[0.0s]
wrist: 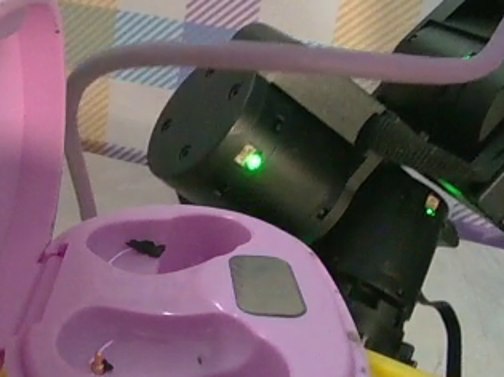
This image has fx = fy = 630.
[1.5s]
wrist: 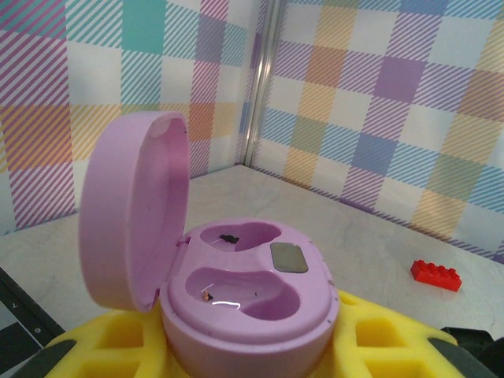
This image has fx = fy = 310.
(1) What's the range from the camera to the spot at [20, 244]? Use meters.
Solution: 0.402
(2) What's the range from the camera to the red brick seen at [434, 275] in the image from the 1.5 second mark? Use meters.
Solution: 0.477
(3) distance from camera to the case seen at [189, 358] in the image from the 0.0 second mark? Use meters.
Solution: 0.072
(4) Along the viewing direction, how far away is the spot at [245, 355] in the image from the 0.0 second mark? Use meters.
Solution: 0.071
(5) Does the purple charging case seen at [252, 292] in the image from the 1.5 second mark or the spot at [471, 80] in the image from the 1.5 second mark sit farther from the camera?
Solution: spot at [471, 80] in the image from the 1.5 second mark
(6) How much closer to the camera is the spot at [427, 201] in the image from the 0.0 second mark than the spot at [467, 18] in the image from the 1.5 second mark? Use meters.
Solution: 0.349
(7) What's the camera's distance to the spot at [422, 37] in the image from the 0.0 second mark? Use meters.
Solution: 0.268
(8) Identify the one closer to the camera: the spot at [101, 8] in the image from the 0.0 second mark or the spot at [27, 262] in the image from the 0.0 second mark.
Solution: spot at [27, 262] in the image from the 0.0 second mark
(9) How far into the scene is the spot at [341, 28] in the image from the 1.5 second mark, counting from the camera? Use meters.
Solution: 0.727
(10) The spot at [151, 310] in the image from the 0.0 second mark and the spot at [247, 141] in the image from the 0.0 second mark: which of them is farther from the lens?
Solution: spot at [247, 141] in the image from the 0.0 second mark
